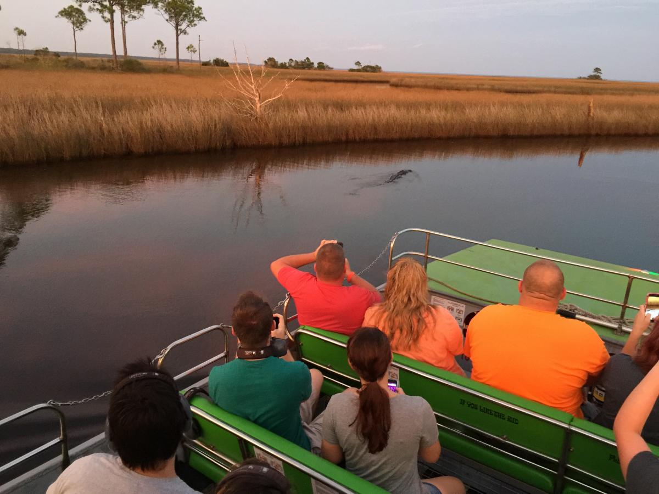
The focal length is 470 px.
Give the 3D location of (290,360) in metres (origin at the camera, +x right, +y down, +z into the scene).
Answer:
(-0.23, 0.66, 2.73)

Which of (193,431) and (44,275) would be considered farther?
(44,275)

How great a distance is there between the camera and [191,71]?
47656 millimetres

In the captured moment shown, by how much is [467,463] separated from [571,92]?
153 ft

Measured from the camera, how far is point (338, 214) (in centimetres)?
1112

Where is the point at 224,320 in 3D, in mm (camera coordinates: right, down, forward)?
(-1351, 949, 6055)

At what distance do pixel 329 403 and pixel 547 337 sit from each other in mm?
1227

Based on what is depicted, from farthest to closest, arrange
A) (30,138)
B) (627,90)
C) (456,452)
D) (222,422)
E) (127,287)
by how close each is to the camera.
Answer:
(627,90) → (30,138) → (127,287) → (456,452) → (222,422)

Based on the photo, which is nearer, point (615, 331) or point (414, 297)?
point (414, 297)

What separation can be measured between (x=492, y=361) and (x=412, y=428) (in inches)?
33.4

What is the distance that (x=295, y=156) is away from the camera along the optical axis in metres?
16.9

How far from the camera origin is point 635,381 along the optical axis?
214cm

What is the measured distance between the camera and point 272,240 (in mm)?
9180

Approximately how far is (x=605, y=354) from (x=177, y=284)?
589 cm

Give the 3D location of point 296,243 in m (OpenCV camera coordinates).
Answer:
(-0.64, -0.06, 9.12)

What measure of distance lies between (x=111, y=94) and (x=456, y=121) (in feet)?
48.3

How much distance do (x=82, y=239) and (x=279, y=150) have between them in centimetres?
995

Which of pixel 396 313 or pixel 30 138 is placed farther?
pixel 30 138

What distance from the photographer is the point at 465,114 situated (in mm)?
21656

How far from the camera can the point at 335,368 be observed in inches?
118

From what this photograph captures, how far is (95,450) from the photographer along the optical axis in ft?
9.96

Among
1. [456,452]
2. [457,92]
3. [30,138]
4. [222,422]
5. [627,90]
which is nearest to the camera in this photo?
[222,422]

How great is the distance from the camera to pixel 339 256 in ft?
10.3
